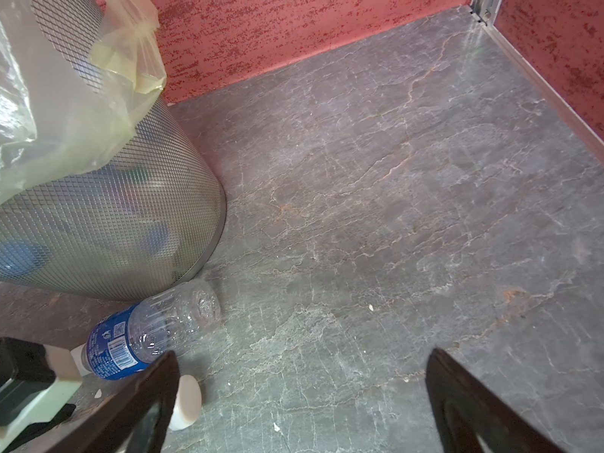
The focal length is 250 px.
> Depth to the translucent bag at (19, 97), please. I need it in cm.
Approximately 11 centimetres.
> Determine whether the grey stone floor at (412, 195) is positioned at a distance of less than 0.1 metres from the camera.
Nope.
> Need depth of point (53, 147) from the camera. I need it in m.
Approximately 0.13 metres.
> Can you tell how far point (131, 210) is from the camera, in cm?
Approximately 24 centimetres.
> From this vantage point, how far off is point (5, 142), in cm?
Approximately 12 centimetres.
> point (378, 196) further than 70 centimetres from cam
Nope.
